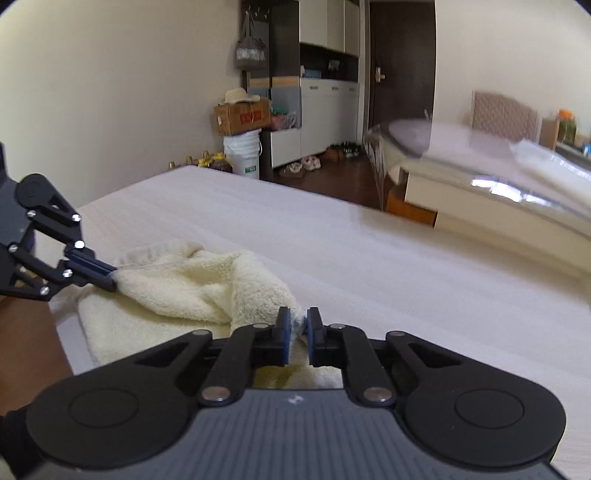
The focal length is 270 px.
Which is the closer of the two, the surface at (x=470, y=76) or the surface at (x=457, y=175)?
the surface at (x=457, y=175)
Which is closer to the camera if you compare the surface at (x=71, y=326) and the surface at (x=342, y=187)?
the surface at (x=71, y=326)
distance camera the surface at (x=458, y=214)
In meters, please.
approximately 0.304 m
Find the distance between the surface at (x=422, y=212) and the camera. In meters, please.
approximately 0.347 m
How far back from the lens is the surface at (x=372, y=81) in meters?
approximately 2.888 m
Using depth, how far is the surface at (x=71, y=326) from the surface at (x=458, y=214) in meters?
approximately 0.451 m
